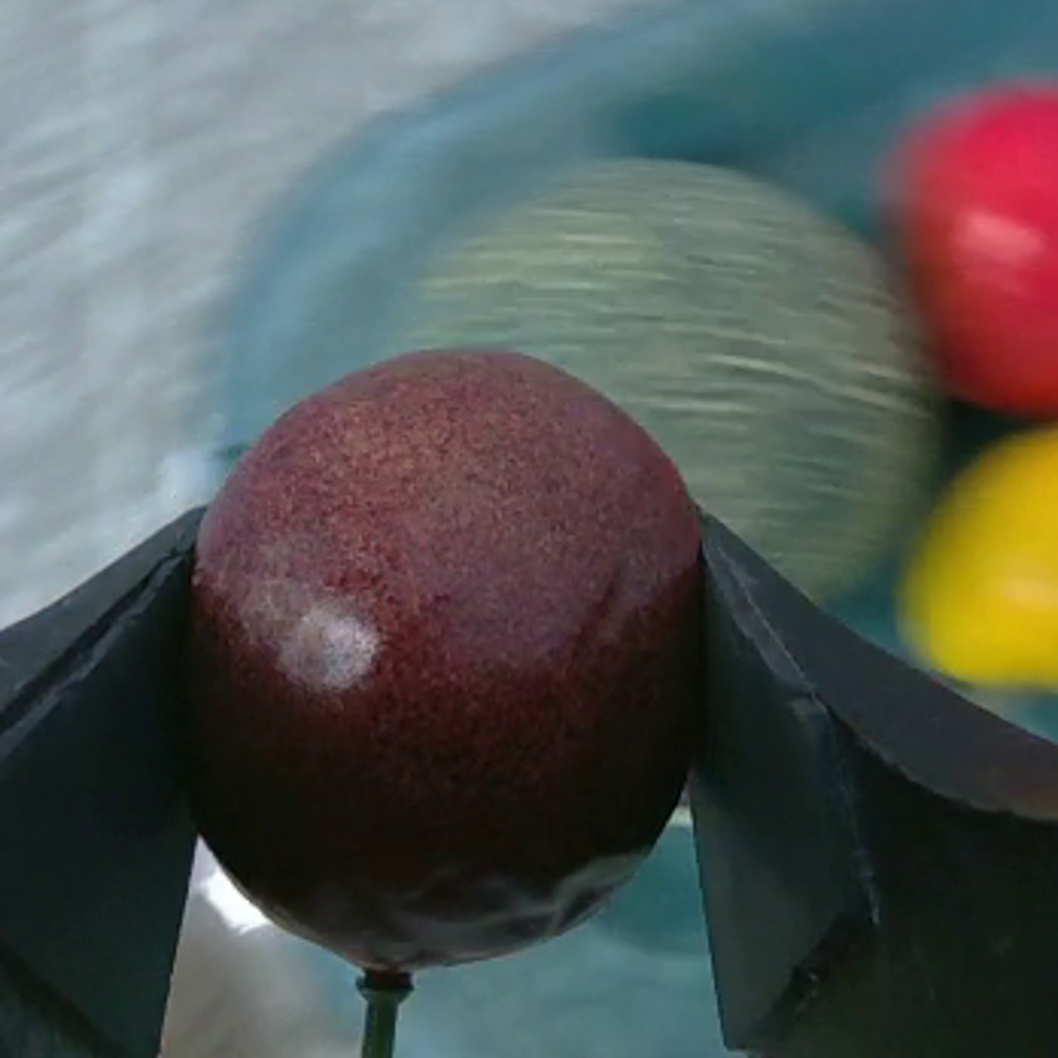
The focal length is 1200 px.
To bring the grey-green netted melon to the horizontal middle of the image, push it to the left.
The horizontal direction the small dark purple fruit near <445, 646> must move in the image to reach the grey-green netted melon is right.
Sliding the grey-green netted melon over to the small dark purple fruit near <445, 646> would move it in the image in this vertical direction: down.
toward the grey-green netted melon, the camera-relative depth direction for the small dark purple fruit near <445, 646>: farther
